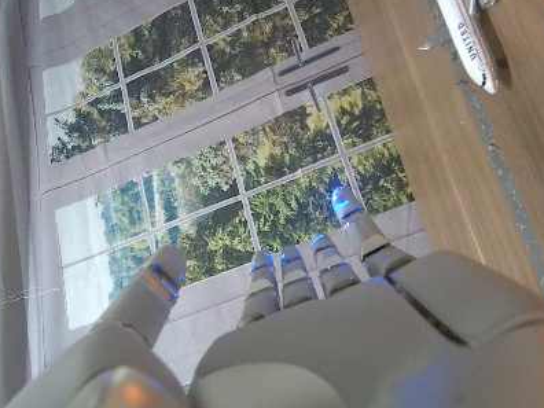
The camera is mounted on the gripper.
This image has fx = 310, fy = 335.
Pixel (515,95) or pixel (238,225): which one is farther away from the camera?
pixel (238,225)
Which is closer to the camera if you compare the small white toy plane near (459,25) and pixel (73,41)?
the small white toy plane near (459,25)
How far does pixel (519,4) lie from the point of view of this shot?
18.9cm
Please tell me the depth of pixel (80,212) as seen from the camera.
65.3cm
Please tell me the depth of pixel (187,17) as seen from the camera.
71.0cm
